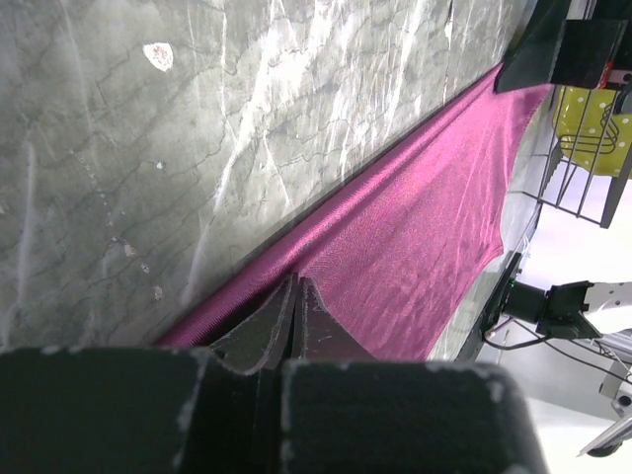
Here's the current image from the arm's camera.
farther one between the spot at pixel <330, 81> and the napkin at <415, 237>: the napkin at <415, 237>
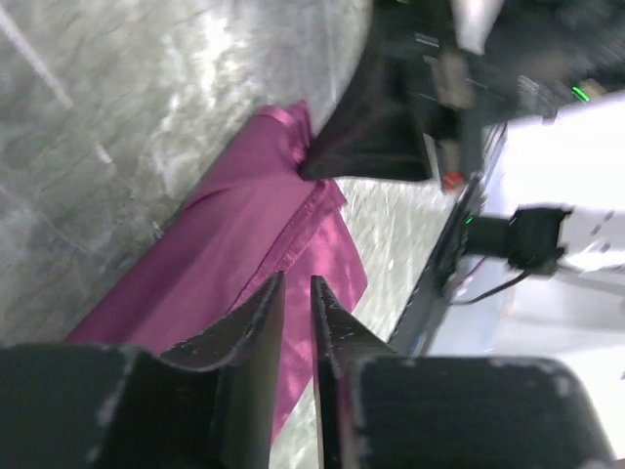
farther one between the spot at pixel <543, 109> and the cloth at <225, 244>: the cloth at <225, 244>
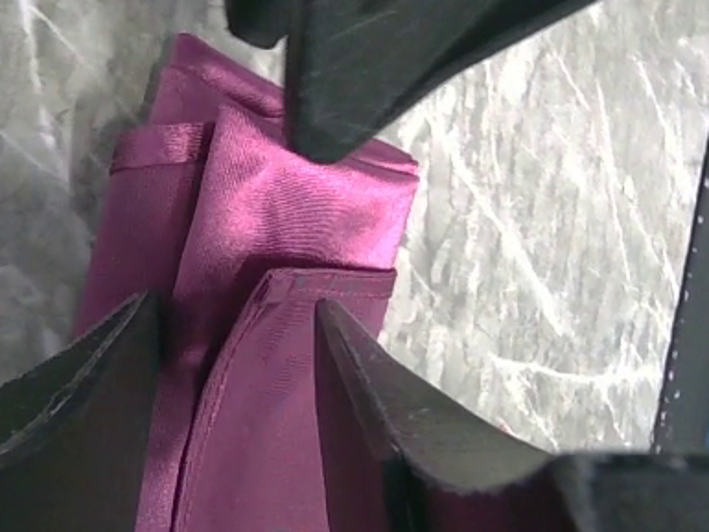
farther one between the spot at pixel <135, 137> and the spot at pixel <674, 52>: the spot at pixel <674, 52>
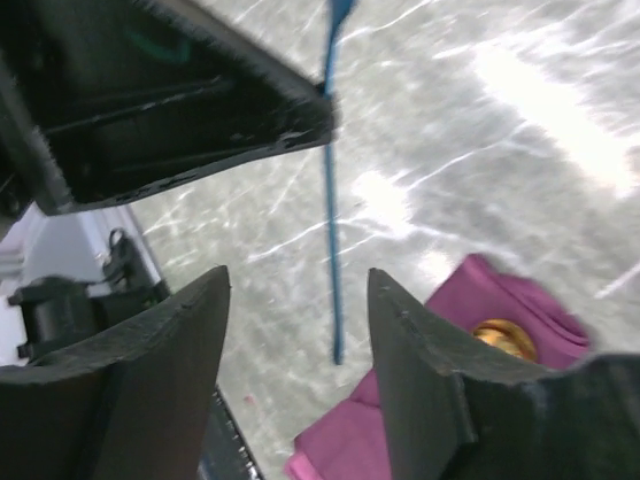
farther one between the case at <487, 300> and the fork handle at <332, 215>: the fork handle
